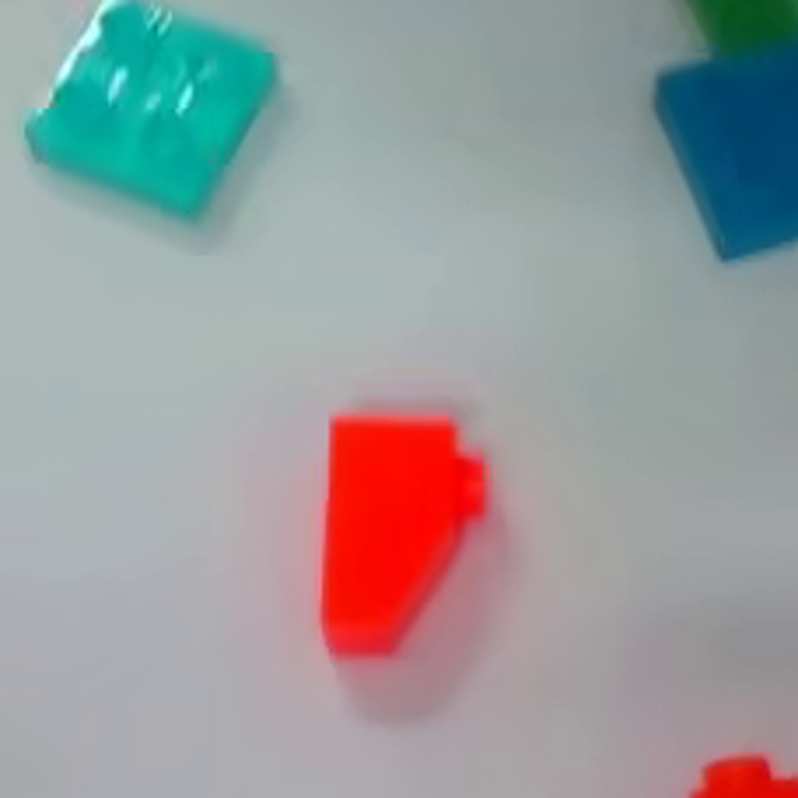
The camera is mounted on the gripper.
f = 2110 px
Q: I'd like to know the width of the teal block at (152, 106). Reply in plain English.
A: 1.3in, roughly.
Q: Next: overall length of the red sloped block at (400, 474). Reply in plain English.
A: 1.3in, roughly.
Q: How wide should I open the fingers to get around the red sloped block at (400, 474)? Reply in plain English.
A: Best guess: 0.7in.
